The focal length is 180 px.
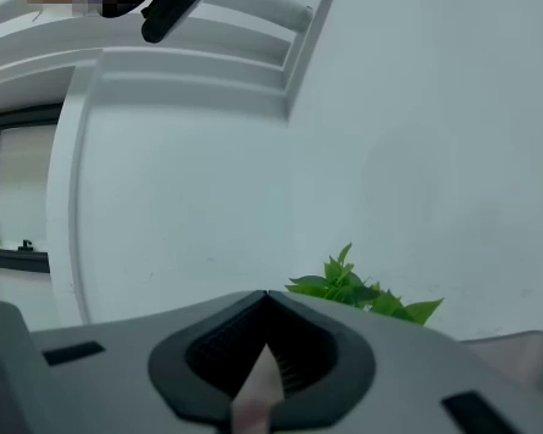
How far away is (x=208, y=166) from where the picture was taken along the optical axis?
0.701 m

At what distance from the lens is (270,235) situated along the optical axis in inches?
31.98

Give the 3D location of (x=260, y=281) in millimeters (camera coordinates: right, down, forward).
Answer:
(-47, 284, 794)

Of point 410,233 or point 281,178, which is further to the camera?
point 281,178

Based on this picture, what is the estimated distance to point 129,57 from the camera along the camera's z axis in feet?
1.702

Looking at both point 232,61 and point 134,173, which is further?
point 232,61

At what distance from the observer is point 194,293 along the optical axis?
68.2cm

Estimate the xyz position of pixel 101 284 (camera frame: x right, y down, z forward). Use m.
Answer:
(-0.646, 0.279, 0.532)

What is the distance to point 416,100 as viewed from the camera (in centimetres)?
29.9

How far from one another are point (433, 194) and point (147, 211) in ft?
2.818

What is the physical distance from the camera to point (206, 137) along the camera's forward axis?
0.695 metres

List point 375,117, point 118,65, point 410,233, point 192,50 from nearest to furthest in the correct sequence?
point 410,233, point 375,117, point 118,65, point 192,50

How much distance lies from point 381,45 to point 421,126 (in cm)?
26.9

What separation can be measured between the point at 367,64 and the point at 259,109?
53.4cm

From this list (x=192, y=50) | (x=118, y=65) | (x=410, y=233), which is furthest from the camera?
(x=192, y=50)

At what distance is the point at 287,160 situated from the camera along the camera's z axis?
84.7cm

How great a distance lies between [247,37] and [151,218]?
981 mm

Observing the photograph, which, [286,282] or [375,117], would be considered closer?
[375,117]

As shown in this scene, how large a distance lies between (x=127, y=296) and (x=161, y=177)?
1.614 feet

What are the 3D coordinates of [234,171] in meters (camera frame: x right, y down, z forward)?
(-0.155, -0.193, 0.747)

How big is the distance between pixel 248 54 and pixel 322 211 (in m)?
0.908

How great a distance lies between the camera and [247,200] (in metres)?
0.770

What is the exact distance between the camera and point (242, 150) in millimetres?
758
